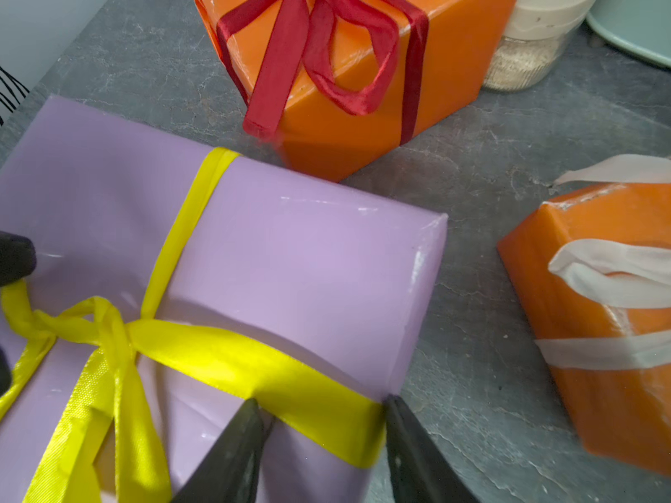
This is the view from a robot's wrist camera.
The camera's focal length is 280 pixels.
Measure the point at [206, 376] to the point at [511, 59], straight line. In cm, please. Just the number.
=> 29.7
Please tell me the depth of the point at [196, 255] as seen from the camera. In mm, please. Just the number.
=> 115
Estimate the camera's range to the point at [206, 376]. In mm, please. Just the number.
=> 95
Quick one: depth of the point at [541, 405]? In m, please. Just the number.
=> 0.199
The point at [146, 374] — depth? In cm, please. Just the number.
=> 10.4
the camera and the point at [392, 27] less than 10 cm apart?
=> no
